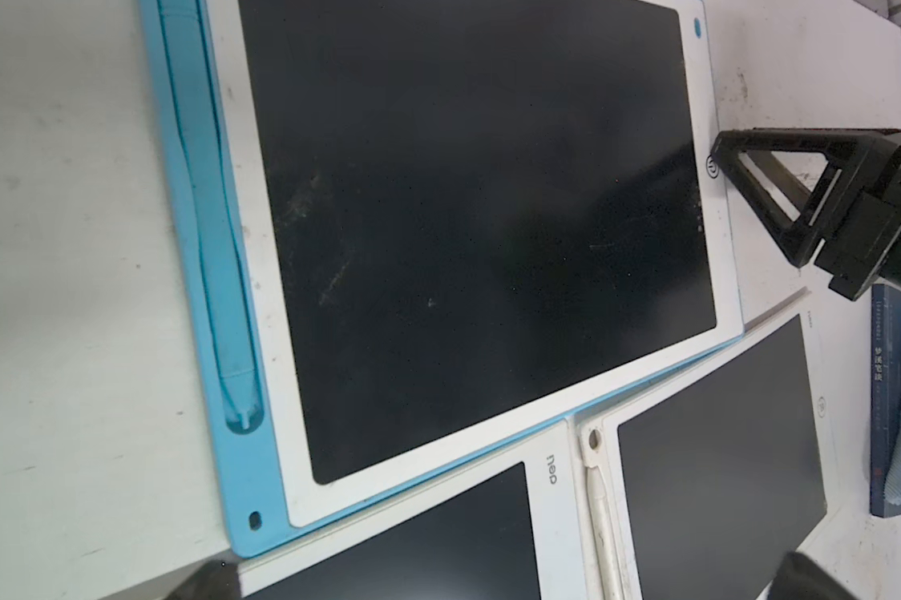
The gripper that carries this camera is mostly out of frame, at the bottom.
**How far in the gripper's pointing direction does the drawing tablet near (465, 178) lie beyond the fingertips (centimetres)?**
Approx. 13.8 centimetres.

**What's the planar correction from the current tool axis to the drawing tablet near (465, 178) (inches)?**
Move the gripper 0.6 inches left and 1.0 inches up.

